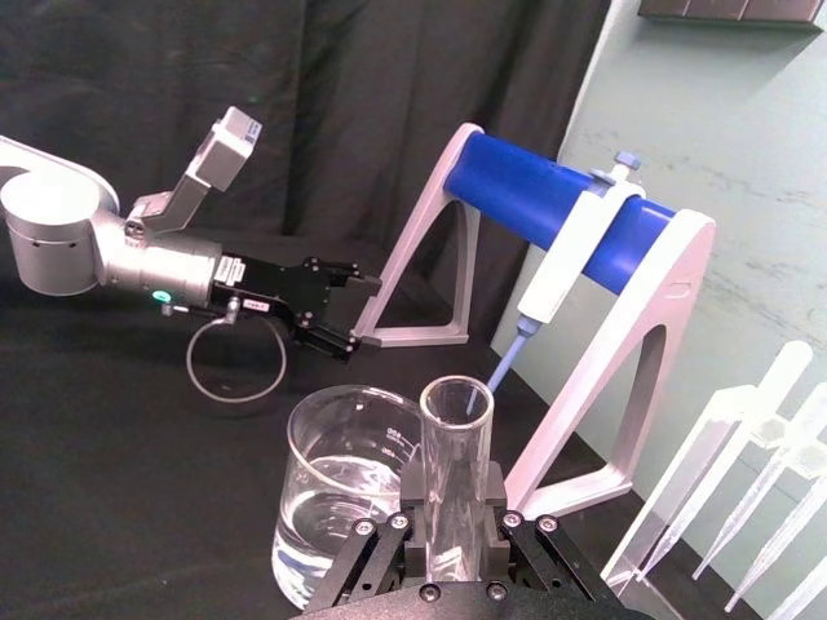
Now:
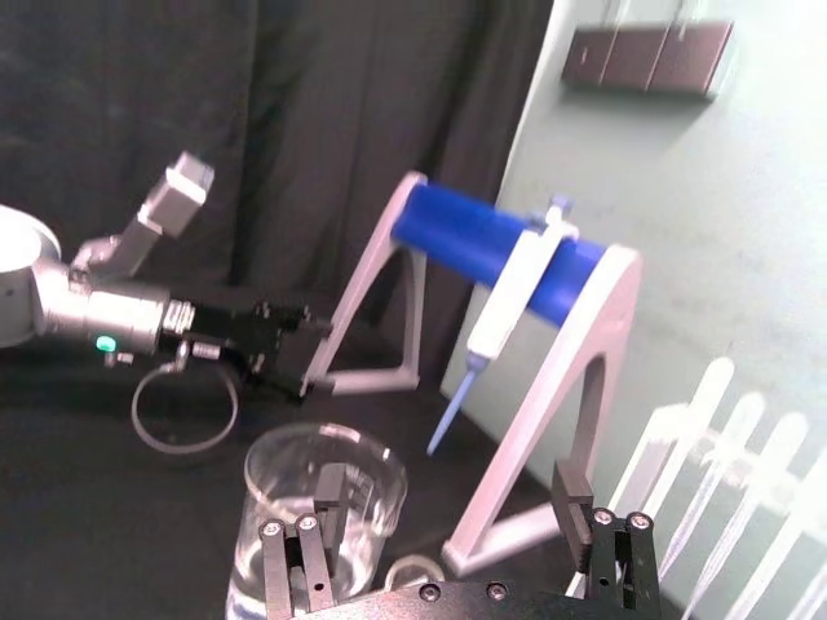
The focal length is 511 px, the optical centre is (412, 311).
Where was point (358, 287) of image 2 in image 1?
[409, 242]
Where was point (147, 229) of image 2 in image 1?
[197, 183]
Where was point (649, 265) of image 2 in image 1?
[723, 226]
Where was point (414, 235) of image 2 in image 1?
[468, 189]
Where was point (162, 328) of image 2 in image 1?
[213, 281]
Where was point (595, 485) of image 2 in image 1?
[646, 454]
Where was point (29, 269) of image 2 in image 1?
[88, 222]
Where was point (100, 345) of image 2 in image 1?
[156, 296]
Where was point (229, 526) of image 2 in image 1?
[277, 477]
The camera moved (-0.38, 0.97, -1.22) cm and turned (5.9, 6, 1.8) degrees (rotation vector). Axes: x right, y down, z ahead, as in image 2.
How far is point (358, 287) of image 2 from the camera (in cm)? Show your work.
Same point in image 1: (409, 242)
Lens distortion: small
Without the rotation = (409, 242) rotated by (-5.9, -6, -1.8) degrees = (354, 296)
Disparity in y = 296 − 287 = 9 px, too small to triangulate
Depth ≈ 59.3 cm
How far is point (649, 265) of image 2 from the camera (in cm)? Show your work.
Same point in image 1: (723, 226)
Lens distortion: small
Without the rotation = (723, 226) rotated by (-5.9, -6, -1.8) degrees = (649, 274)
Disparity in y = 274 − 265 = 9 px, too small to triangulate
Depth ≈ 77.9 cm
